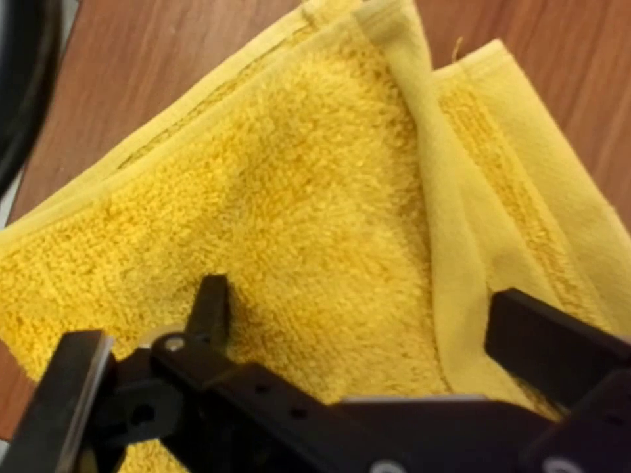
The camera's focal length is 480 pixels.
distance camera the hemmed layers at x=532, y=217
approx. 156 mm
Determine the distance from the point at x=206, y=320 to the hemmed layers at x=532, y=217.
approx. 105 mm
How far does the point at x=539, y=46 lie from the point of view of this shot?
approx. 156 mm
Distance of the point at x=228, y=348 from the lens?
approx. 156 mm
